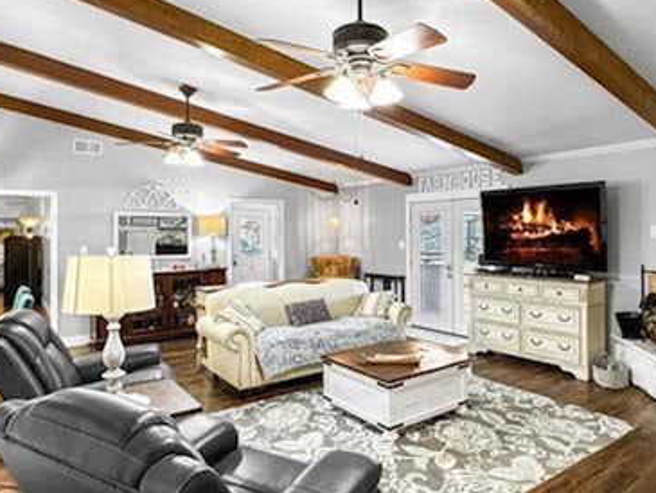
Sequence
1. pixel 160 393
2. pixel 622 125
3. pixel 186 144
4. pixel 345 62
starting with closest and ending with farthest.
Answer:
pixel 345 62
pixel 160 393
pixel 622 125
pixel 186 144

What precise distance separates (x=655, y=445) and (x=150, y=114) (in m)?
6.46

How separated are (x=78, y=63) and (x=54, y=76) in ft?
0.80

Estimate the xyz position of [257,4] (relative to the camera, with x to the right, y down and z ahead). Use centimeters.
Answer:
(-44, -159, 319)

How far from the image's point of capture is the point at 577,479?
9.59 feet

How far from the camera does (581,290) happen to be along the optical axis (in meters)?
4.73

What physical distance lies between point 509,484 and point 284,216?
6540 mm

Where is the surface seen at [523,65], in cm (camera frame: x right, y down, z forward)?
(150, -138, 350)

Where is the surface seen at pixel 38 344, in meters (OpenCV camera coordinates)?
(-1.65, 0.56, 3.07)

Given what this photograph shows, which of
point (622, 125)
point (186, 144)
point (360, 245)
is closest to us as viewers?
point (622, 125)

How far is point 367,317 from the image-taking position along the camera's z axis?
18.5 ft

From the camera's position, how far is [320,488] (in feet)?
5.92

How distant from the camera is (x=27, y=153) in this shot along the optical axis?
6919 millimetres

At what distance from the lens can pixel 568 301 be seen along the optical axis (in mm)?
4851

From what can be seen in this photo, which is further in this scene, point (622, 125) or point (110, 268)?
point (622, 125)

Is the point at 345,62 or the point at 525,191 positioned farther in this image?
the point at 525,191

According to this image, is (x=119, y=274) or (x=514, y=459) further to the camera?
(x=514, y=459)

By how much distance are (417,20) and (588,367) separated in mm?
3747

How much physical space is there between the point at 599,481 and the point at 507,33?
2.88m

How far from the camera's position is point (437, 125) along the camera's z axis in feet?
16.5

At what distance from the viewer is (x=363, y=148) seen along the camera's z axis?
671cm

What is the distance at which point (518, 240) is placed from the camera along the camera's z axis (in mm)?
5543

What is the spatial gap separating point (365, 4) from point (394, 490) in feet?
9.71
